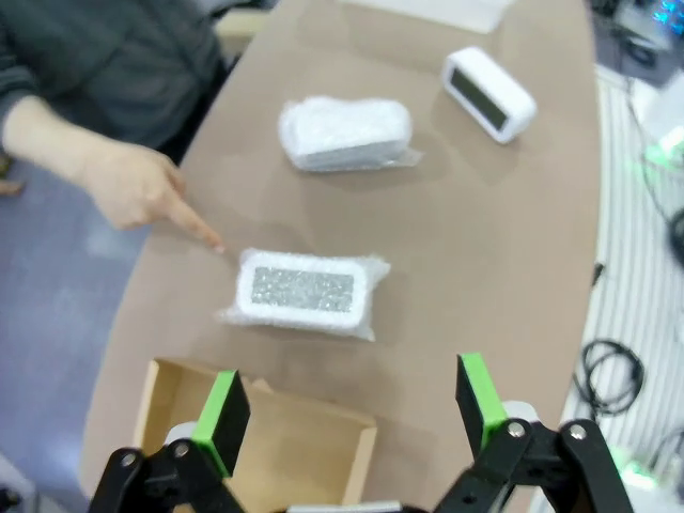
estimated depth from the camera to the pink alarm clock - Not in frame
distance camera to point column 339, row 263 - 419 mm
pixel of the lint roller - No lint roller in view
